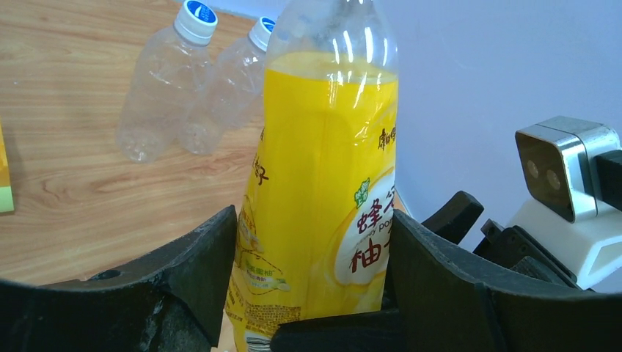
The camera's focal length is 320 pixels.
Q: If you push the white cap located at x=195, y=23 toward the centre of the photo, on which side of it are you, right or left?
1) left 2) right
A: 1)
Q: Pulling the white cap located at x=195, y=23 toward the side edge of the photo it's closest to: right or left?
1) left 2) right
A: 1)
